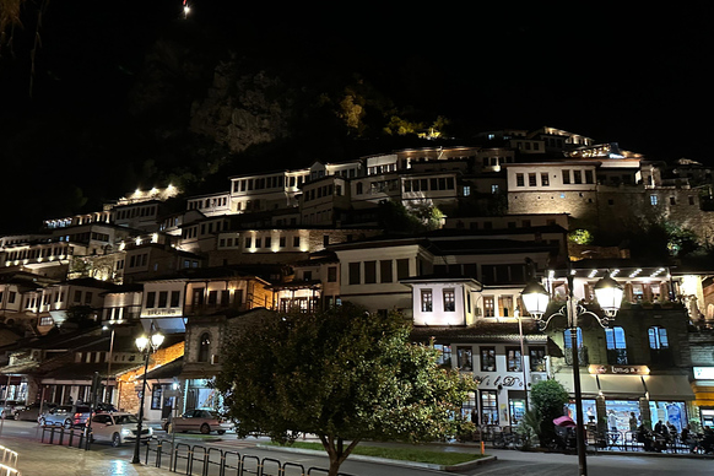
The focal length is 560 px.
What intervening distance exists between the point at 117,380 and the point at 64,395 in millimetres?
6955

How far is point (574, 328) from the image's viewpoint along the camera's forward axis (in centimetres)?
1080

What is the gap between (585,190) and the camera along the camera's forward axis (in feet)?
214

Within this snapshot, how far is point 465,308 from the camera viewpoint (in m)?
39.5

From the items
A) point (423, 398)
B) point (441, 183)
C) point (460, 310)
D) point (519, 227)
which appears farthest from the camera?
point (441, 183)

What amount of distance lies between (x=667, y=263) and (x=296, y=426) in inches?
1467

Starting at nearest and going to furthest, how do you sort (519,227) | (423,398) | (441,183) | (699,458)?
(423,398) < (699,458) < (519,227) < (441,183)

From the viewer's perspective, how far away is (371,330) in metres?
11.6

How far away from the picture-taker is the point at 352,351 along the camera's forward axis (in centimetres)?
1080

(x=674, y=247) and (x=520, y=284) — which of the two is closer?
(x=520, y=284)

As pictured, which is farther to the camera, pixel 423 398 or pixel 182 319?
pixel 182 319

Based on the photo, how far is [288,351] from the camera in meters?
11.4

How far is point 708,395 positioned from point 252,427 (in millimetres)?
32362

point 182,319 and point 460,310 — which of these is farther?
point 182,319

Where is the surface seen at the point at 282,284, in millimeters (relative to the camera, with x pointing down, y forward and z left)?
(4158, 50611, 6786)

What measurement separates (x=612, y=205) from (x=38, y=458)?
62987mm

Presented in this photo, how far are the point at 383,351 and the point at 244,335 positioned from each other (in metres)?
3.54

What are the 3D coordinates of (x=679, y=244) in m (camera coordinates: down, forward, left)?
(0.69, 63.46, -35.79)

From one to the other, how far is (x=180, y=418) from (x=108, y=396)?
43.5ft

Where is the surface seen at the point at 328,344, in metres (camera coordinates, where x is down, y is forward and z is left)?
(2.14, 11.37, 0.59)

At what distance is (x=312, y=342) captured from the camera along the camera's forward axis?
11514 millimetres

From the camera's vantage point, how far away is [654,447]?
28.4 meters

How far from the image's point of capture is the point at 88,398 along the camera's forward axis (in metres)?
43.7
